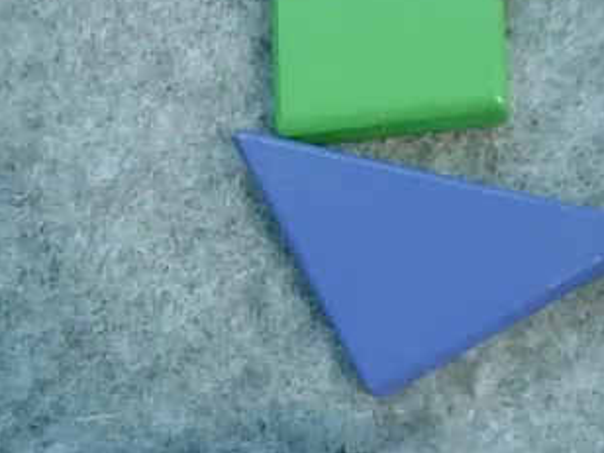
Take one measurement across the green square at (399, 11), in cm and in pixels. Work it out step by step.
True size ≈ 3.4 cm
Edge pixels: (274, 23), (502, 2)
Apparent size = √((502 - 274)² + (23 - 2)²) = 229 px
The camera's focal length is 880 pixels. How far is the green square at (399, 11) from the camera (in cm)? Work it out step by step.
Depth = focal length × true size / apparent size = 880 × 3.4 / 229 = 13.1 cm
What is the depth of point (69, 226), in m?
0.147
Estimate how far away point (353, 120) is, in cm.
13.1
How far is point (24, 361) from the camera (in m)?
0.147
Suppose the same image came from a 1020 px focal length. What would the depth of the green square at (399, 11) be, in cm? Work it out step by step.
Depth = focal length × true size / apparent size = 1020 × 3.4 / 229 = 15.1 cm
